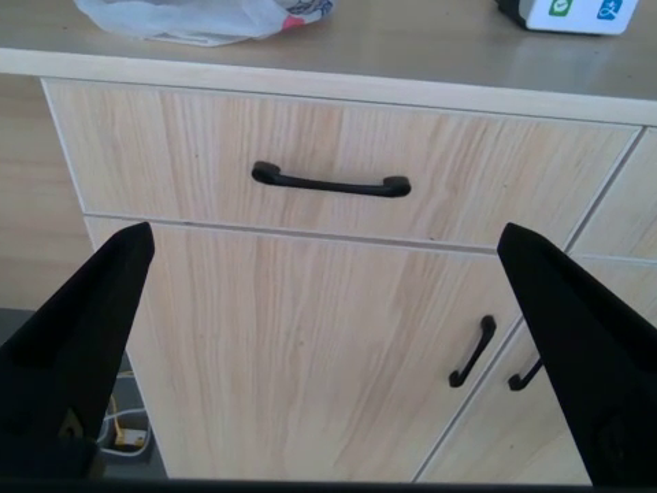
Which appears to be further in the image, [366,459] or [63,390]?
[366,459]

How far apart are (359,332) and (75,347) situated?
46.1 centimetres

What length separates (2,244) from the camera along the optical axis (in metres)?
1.033

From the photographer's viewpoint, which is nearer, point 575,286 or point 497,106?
point 575,286

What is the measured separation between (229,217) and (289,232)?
58 mm

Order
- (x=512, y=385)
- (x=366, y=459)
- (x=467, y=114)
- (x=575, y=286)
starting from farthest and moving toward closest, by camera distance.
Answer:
(x=366, y=459), (x=512, y=385), (x=467, y=114), (x=575, y=286)

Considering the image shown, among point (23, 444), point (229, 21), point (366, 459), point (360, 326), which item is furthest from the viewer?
point (366, 459)

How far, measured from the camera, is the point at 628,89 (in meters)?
0.345

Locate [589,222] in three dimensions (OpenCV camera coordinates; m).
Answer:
(0.230, -0.021, 0.410)

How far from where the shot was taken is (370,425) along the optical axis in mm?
662

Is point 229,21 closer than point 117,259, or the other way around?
point 117,259

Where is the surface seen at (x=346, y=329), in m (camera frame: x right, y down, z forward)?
(0.020, 0.098, 0.521)

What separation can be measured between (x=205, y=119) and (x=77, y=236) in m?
0.842

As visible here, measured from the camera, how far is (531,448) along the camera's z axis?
0.720 metres

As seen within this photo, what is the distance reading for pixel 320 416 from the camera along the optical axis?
0.651 m

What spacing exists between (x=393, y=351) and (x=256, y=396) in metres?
0.213

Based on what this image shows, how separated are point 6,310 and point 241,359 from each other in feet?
3.611

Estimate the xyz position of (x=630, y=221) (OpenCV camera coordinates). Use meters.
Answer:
(0.265, -0.022, 0.409)

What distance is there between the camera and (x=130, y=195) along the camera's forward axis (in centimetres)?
38.8

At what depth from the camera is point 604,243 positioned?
0.426m

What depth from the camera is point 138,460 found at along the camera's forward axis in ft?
3.199

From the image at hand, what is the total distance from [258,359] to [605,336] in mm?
519

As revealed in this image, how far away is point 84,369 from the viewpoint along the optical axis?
8.0 centimetres
